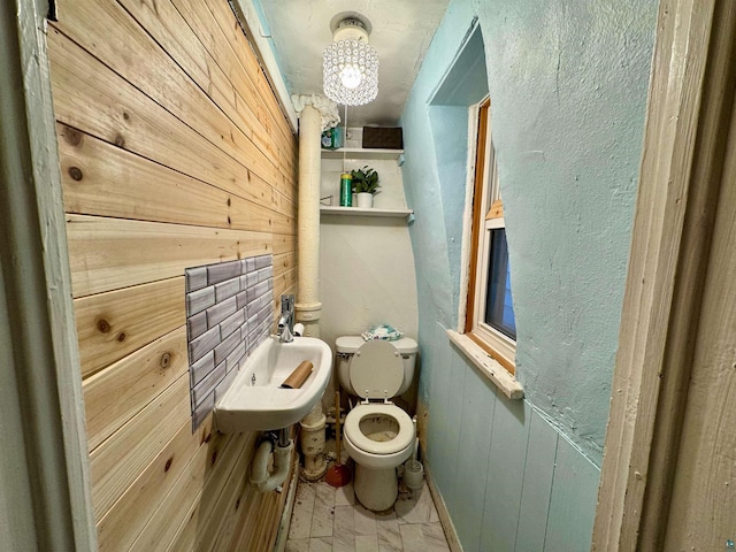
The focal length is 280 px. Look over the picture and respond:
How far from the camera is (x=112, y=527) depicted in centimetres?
42

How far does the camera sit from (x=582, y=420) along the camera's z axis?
2.18 feet

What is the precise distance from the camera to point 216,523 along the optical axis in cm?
75

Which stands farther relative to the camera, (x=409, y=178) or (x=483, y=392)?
(x=409, y=178)

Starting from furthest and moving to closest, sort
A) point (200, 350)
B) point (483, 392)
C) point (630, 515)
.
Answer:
point (483, 392)
point (200, 350)
point (630, 515)

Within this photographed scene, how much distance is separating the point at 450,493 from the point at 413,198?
1.67 m

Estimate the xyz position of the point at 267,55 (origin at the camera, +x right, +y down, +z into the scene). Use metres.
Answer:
(-0.38, -0.83, 1.08)

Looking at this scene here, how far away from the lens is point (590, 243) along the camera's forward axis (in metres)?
0.60

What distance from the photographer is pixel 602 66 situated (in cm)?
52

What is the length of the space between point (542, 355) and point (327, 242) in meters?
1.55

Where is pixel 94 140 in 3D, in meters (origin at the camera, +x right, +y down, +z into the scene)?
(-0.38, -0.19, 0.39)

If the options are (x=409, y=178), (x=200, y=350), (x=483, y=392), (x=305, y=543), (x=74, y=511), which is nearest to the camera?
(x=74, y=511)

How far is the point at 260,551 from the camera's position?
3.65 ft

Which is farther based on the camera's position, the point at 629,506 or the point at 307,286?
the point at 307,286

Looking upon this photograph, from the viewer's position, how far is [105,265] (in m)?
0.41

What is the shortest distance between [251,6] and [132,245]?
916mm

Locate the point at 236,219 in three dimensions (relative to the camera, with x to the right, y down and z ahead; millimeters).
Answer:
(-403, -174, 870)

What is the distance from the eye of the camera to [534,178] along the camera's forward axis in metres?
0.74

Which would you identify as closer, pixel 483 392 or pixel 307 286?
pixel 483 392

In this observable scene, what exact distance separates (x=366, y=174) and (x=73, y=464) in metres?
1.96

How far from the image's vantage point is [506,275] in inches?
50.3

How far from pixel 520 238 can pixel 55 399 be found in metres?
0.98

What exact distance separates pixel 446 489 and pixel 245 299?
142 cm
